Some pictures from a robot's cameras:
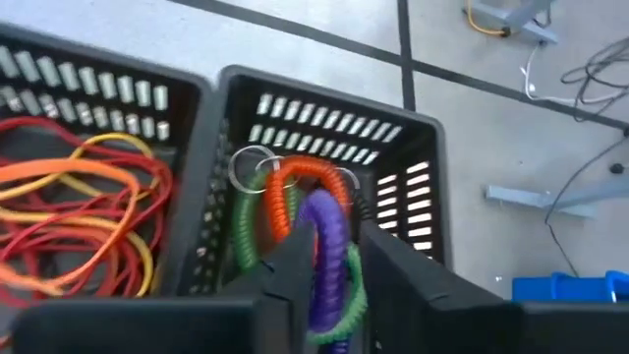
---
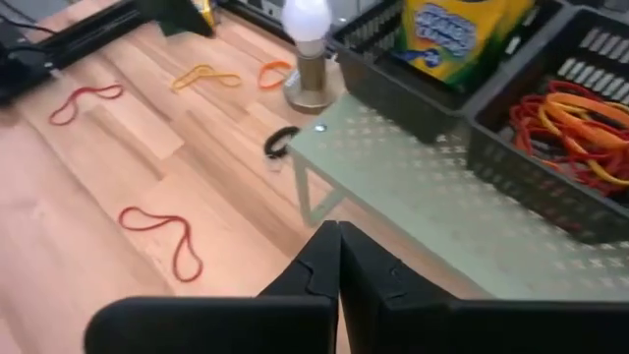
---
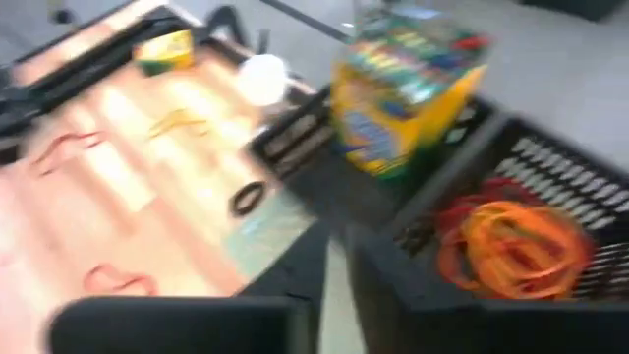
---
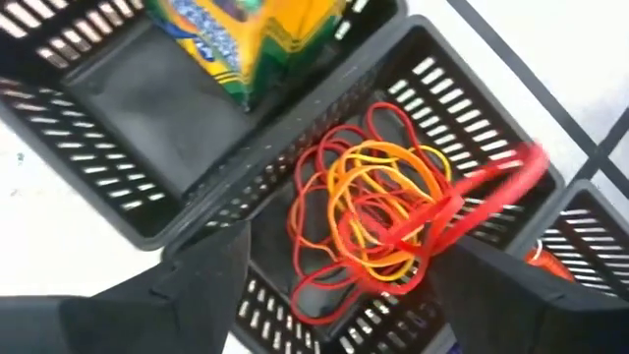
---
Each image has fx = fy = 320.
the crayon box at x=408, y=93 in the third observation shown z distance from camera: 0.2m.
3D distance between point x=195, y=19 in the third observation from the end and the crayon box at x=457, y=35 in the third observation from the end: 0.4m.
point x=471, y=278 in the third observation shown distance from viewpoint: 0.2m.
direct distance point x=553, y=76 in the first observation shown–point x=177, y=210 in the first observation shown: 2.6m.
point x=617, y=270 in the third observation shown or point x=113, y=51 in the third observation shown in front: Point x=617, y=270 in the third observation shown.
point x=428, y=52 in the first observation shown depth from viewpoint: 1.7m.
